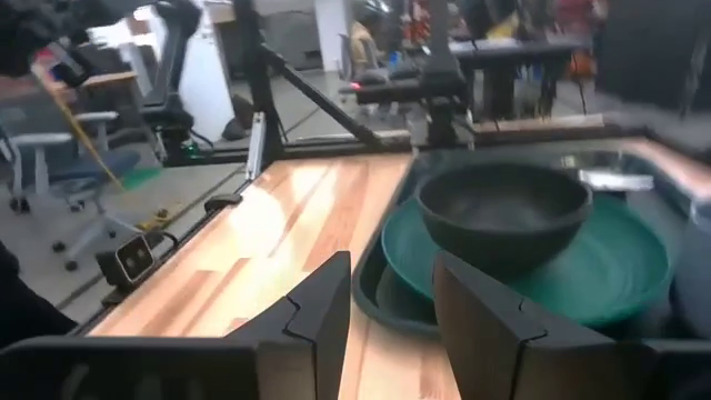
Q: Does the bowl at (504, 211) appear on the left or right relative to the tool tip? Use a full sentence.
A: Relative to the end effector, the bowl at (504, 211) falls on the right.
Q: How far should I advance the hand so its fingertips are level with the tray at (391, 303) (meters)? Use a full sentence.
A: Along the gripper's pointing direction, the tray at (391, 303) lies ahead of the fingertips by 0.183 meters.
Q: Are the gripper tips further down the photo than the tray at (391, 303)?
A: No.
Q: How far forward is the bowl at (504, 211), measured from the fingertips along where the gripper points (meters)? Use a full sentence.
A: Looking down the gripper's axis, the fingertips are behind the bowl at (504, 211) by 0.302 meters.
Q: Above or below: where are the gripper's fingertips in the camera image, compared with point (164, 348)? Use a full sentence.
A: In the camera image, the gripper's fingertips are above point (164, 348).
